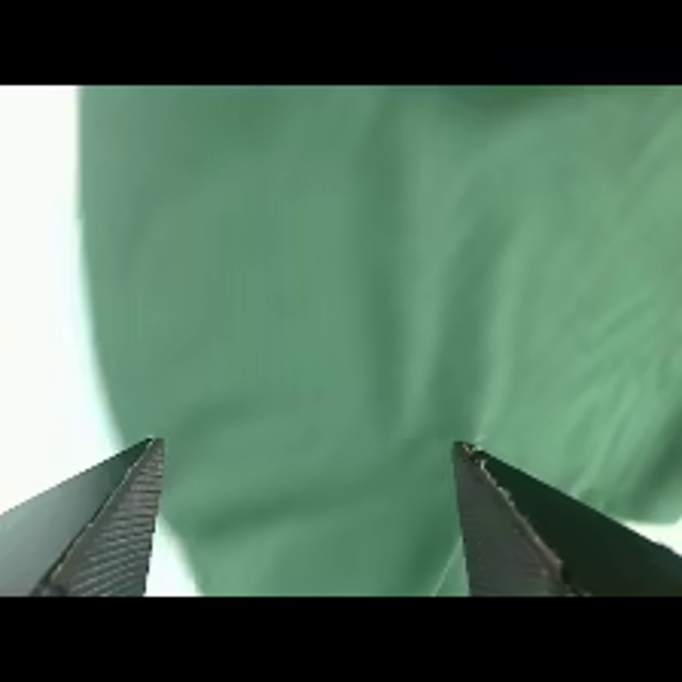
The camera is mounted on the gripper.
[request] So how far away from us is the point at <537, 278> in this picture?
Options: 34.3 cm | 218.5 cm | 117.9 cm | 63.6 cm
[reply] 34.3 cm
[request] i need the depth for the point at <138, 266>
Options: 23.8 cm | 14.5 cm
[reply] 23.8 cm
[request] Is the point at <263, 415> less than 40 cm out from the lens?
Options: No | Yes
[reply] Yes
